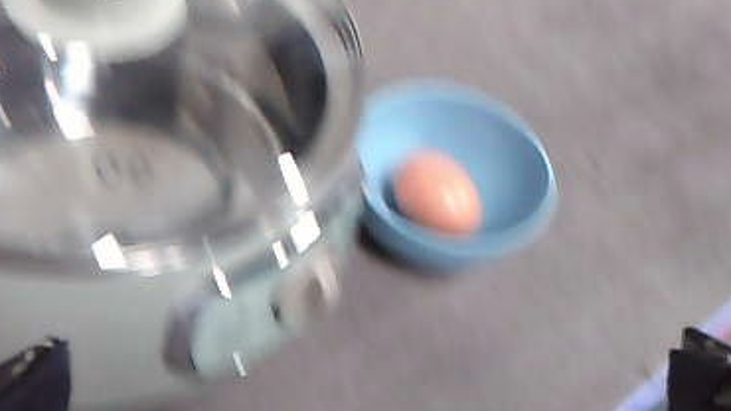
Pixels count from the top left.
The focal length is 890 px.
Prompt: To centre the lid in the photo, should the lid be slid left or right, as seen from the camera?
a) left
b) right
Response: b)

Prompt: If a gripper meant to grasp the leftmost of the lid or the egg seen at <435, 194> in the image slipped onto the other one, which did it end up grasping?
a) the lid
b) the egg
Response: b)

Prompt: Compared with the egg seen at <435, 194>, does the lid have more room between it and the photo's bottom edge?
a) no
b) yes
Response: b)

